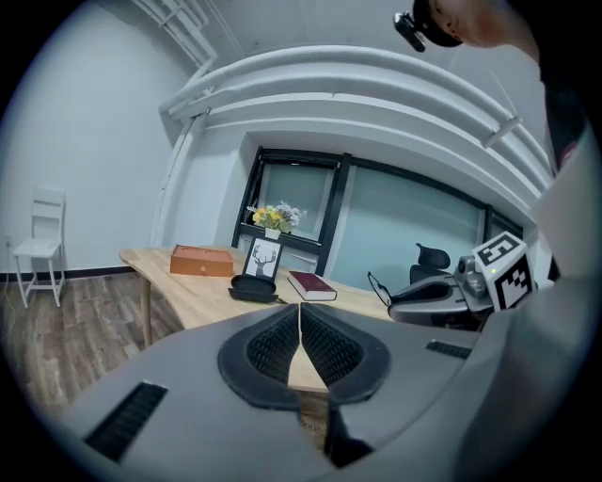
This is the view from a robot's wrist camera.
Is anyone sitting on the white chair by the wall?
No, the white chair is empty.
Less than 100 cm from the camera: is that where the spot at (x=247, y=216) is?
nope
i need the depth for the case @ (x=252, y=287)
48.2 cm
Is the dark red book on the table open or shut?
The dark red book is shut.
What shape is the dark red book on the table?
Flat and rectangular
